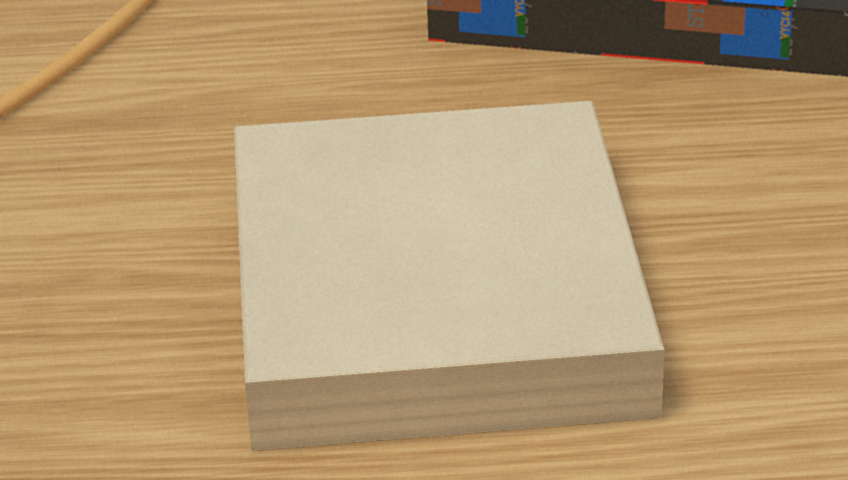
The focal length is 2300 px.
> how far is pixel (x=760, y=465) from the box seen at (x=438, y=278) in real life
[centimetres] Tell me briefly.
Looks like 8.8 centimeters.
> Measure pixel (x=511, y=12) to pixel (x=487, y=26), straight line. [centimetres] Tell me briefly.
Somewhere around 0.9 centimeters.
> What is the depth value of the box seen at (x=438, y=278) in centimetres? Tell me briefly.
Roughly 54.9 centimeters from the viewpoint.
> How far from the camera would you say pixel (x=511, y=12) is in centimetres? Tell me briefly.
Pixel (x=511, y=12) sits about 67.3 centimeters away.
> Pick the farther one: pixel (x=4, y=197) or pixel (x=382, y=359). Tell me briefly.
It's pixel (x=4, y=197).
> What's the distance from my viewpoint to pixel (x=480, y=301) in centimetres? Tell me briefly.
It's 54.1 centimeters away.
> Determine whether pixel (x=20, y=289) is positioned at a distance of less than 70 centimeters from the camera. (yes/no)
yes
